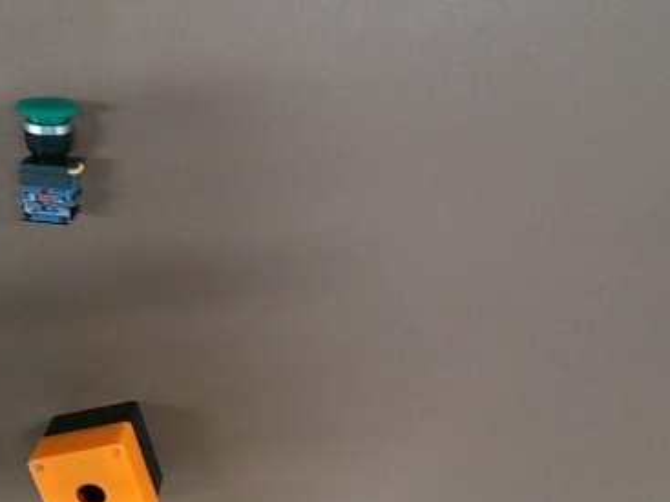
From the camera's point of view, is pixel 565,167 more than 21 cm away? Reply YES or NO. YES
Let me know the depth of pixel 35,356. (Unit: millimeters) Pixel 35,356 sits about 523 mm away.
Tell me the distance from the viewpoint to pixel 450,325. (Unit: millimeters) Its depth is about 541 mm.
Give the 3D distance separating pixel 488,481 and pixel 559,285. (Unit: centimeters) They're about 18.0 cm apart.
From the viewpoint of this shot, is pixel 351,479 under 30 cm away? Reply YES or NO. NO
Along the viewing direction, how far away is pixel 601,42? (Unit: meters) Roughly 0.487 m from the viewpoint.
